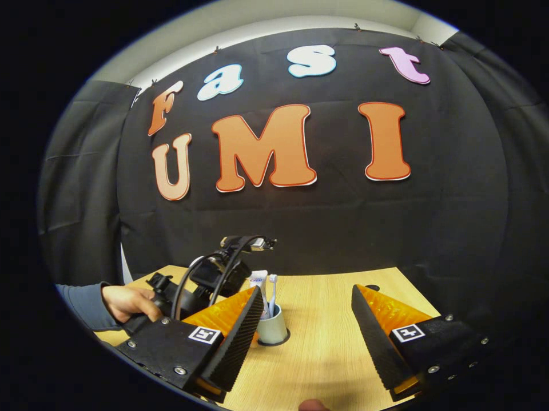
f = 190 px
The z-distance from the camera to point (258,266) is 69.4 centimetres.
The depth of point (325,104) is 49.3 centimetres.
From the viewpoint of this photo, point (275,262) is 66.5 centimetres away.
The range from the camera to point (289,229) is 61.5 centimetres.
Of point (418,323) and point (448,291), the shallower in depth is point (418,323).
